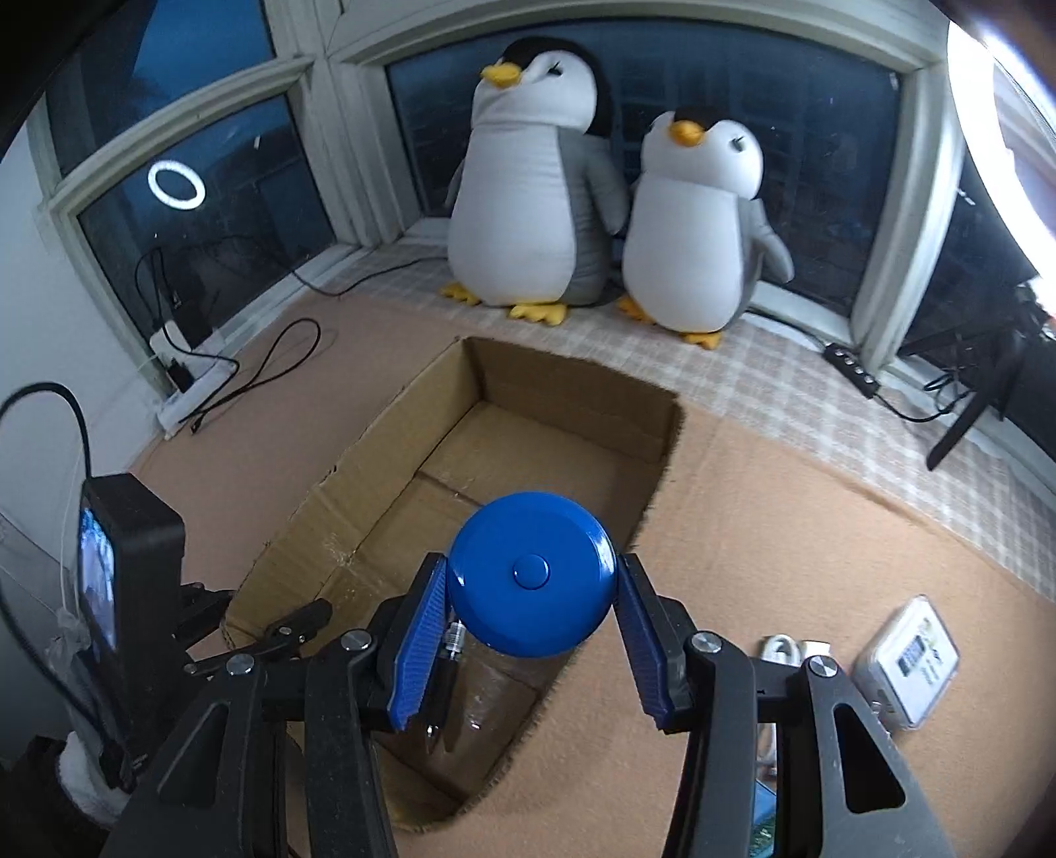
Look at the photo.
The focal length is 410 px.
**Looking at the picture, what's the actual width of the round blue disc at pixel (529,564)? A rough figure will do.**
5 centimeters

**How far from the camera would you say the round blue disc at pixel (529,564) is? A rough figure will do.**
11 centimeters

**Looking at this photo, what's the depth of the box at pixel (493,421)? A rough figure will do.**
31 centimeters

